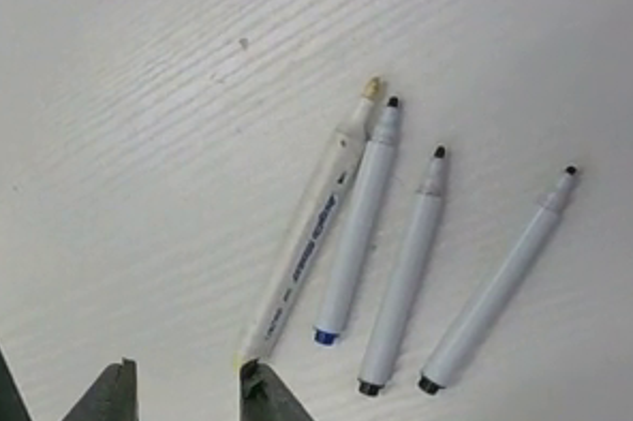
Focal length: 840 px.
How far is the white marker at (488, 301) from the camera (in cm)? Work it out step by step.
Real size ≈ 8.4 cm
Edge pixels: (426, 392), (576, 174)
Size in the image = √((576 - 426)² + (392 - 174)²) = 265 px
Depth = focal length × real size / size in the image = 840 × 8.4 / 265 = 26.6 cm
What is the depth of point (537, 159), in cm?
26.2
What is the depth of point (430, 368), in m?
0.277
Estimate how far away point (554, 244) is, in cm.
26.3
